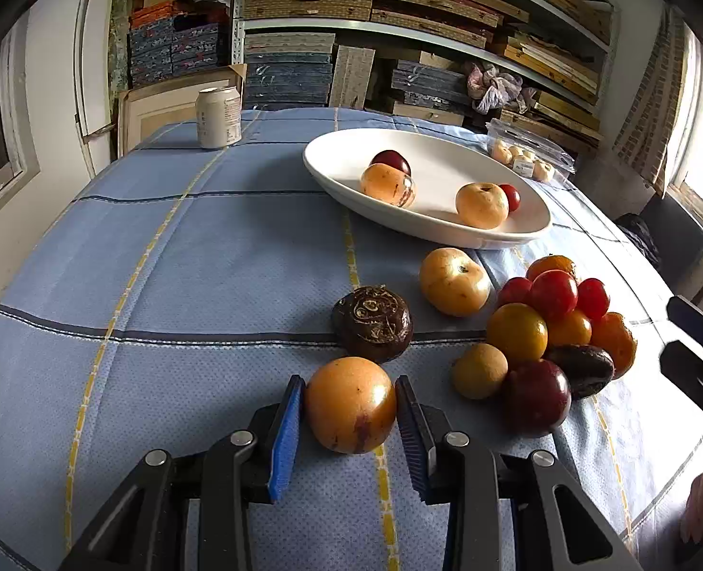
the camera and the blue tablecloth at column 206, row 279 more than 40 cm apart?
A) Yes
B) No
B
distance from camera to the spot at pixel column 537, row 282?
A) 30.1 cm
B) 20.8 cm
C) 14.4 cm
C
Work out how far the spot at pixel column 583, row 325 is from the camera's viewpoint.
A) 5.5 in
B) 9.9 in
A
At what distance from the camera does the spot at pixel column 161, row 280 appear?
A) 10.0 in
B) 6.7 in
B
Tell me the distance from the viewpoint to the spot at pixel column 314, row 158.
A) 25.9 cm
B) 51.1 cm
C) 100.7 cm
A
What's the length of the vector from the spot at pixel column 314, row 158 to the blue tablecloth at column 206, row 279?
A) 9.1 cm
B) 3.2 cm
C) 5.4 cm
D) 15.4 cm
D
